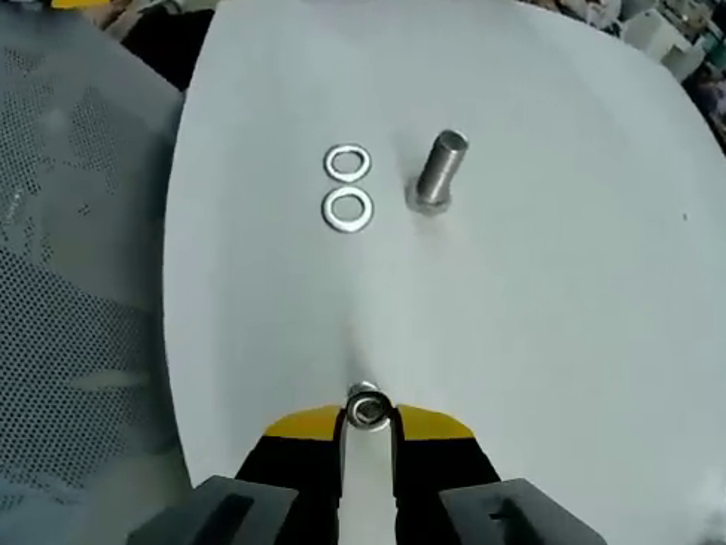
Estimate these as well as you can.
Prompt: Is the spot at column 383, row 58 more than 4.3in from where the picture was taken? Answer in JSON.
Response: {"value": true}

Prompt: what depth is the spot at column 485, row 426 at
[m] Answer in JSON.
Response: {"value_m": 0.18}

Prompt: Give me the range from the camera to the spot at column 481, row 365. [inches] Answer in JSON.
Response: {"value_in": 7}

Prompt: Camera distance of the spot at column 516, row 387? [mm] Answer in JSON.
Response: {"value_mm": 187}

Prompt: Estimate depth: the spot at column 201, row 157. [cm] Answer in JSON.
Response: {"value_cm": 23}

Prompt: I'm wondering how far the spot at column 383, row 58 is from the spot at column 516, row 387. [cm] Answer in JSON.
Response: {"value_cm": 33}

